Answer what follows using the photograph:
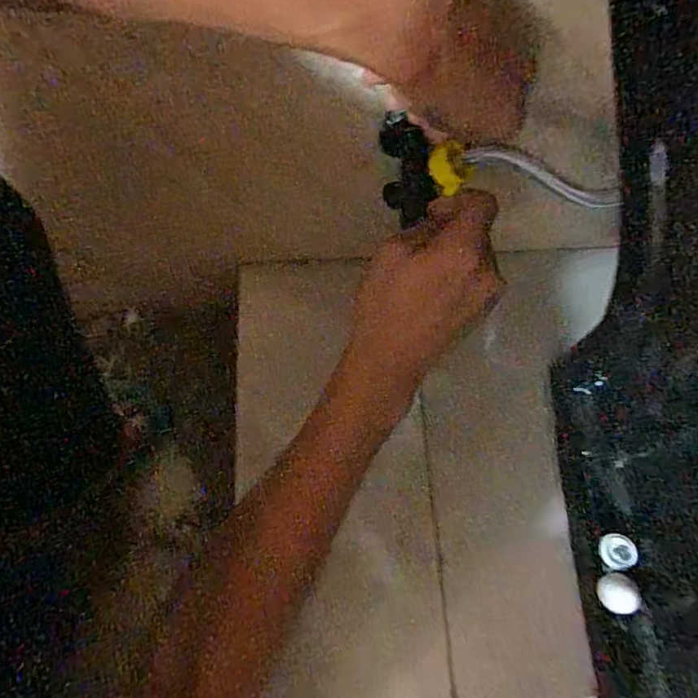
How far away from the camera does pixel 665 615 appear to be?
0.420 meters

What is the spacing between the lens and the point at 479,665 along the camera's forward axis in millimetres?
446

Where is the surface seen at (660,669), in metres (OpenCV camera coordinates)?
(0.226, 0.234, 0.413)

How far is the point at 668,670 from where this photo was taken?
1.348ft

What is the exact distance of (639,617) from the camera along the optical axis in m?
0.428

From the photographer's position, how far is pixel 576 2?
297 millimetres

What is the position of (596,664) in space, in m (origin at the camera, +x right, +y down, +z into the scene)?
(0.189, 0.243, 0.433)

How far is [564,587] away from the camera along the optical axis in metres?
0.458

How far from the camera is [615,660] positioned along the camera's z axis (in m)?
0.429

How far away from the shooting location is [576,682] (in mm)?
431

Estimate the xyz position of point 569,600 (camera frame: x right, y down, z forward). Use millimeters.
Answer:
(177, 204, 453)

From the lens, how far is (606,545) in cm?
43.0
